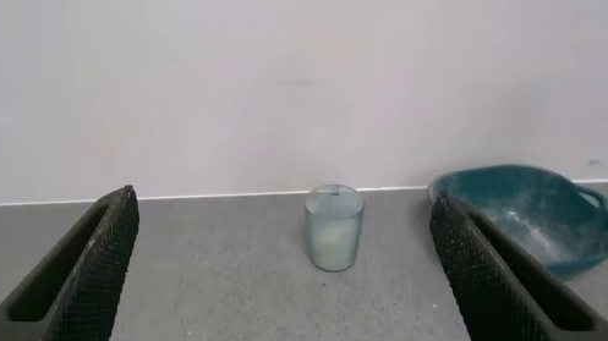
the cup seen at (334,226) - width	7.4 centimetres
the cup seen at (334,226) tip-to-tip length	13.0 centimetres
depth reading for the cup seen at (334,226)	53.6 centimetres
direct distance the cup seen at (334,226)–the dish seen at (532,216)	33.2 centimetres
